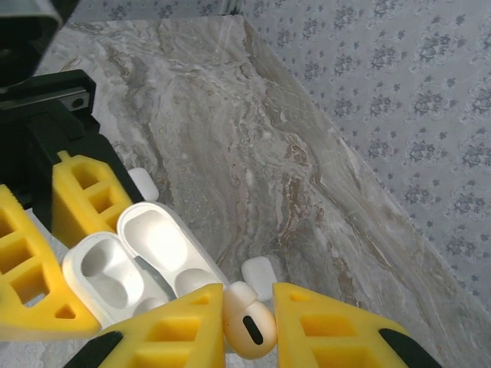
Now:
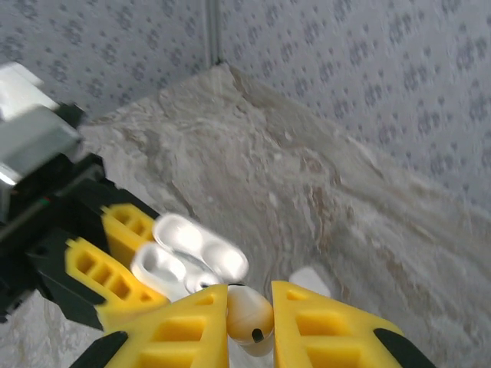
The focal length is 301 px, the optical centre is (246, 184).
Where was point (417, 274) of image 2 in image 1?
[363, 292]
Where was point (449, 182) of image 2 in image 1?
[417, 214]
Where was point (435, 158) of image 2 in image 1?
[413, 187]
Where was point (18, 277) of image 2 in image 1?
moved
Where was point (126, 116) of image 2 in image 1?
[115, 33]
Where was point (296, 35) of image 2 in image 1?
[327, 14]
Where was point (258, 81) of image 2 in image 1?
[270, 49]
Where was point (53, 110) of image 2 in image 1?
moved
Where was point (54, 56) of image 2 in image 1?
out of view
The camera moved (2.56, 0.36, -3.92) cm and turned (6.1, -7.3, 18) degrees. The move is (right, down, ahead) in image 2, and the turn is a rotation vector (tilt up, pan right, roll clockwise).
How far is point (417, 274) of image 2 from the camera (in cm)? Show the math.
Match in image 1: (363, 292)
Lens distortion: small
Without the rotation = (363, 292) rotated by (-6.1, 7.3, -18) degrees = (452, 285)
Shift in x = 452 − 417 = 35 px
Pixels from centre = 452 − 246 = 206 px
Depth = (focal length × move right − pixels from centre × move ahead) / shift = (301 × 2.56 − 206 × (-3.92)) / 35 = (770.56 − (-807.52)) / 35 = 1578.08 / 35 = 45.1 cm
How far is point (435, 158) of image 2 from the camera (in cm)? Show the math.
Match in image 1: (413, 187)
Lens distortion: small
Without the rotation = (413, 187) rotated by (-6.1, 7.3, -18) degrees = (463, 158)
Shift in x = 463 − 435 = 28 px
Pixels from centre = 463 − 246 = 217 px
Depth = (focal length × move right − pixels from centre × move ahead) / shift = (301 × 2.56 − 217 × (-3.92)) / 28 = (770.56 − (-850.64)) / 28 = 1621.2 / 28 = 57.9 cm
